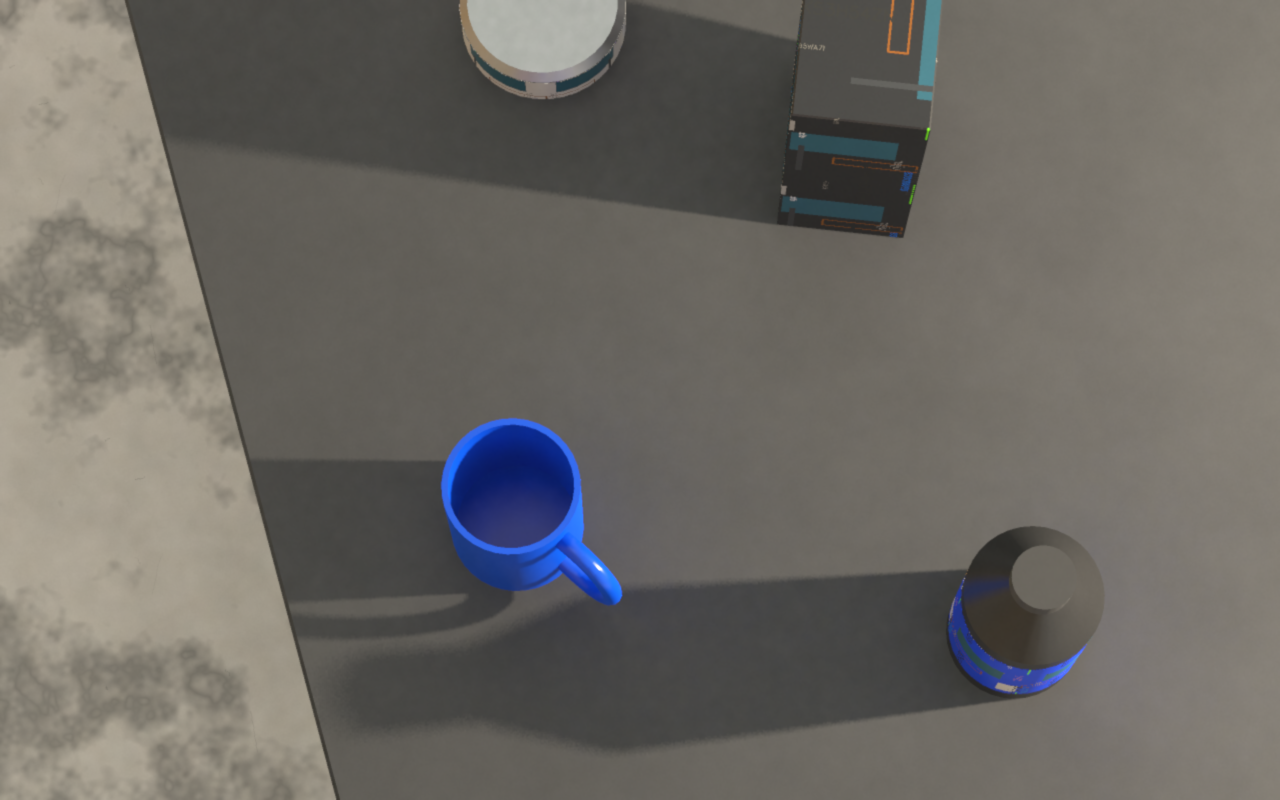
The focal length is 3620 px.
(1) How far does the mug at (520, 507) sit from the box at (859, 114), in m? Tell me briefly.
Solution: Roughly 0.28 metres in a straight line.
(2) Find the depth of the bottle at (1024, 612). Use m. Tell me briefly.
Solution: Around 1.68 metres.
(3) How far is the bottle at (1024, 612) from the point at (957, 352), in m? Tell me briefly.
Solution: About 0.20 metres, straight-line.
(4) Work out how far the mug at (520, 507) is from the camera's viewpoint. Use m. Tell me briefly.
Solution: Around 1.82 metres.
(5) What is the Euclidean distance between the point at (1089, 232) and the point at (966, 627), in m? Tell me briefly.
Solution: Somewhere around 0.25 metres.
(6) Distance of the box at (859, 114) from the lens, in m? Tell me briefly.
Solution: Estimated at 1.68 metres.
